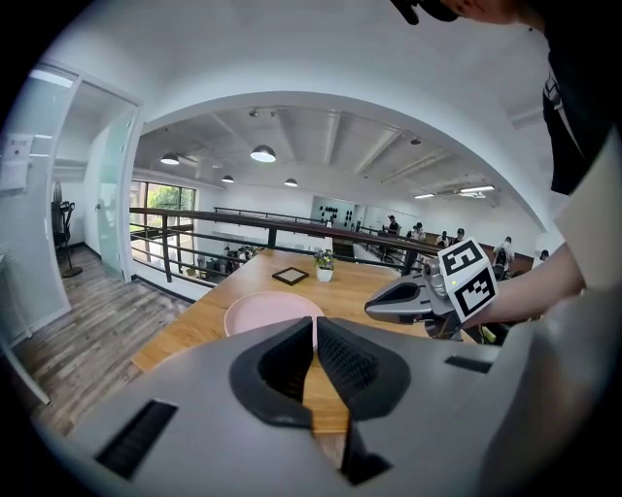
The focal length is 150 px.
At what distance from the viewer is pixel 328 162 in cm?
520.3

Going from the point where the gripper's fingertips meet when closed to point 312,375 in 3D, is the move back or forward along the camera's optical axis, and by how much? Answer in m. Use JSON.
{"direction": "forward", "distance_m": 0.132}

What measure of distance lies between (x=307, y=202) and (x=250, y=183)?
260.0cm

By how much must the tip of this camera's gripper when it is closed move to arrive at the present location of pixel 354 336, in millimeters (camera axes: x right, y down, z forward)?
(16, -2, -34)

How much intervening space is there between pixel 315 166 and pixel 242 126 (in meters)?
3.15

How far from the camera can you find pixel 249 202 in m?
5.98

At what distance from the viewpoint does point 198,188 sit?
185.75 inches

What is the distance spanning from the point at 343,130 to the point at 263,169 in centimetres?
357.1

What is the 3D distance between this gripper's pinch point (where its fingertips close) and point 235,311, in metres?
0.33

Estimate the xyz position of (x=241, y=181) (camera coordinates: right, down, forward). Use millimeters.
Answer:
(-3041, -2894, 5604)

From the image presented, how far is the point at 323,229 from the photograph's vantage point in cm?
115.6

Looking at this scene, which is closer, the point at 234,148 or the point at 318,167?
the point at 234,148

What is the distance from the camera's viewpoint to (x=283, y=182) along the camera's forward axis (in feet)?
18.84

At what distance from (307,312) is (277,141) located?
16.750ft

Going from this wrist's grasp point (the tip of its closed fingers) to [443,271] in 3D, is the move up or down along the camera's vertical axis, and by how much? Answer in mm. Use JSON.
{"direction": "up", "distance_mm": 22}

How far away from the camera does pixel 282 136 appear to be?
144.38 inches

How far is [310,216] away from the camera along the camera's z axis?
20.376ft

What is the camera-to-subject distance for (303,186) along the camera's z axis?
5.81 metres

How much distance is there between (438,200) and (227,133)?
26.017ft

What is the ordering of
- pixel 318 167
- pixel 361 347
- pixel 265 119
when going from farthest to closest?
pixel 318 167
pixel 265 119
pixel 361 347

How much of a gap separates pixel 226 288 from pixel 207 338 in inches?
9.24

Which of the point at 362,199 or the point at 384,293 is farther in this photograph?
the point at 362,199

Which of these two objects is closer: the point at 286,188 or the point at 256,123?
the point at 256,123

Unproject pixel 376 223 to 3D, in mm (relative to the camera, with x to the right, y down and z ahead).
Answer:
(2767, -1067, 5995)

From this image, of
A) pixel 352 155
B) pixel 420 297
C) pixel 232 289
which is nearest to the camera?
pixel 420 297

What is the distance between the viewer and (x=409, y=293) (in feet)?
0.72

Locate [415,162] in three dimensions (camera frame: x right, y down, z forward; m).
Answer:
(3.164, -2.647, 3.585)
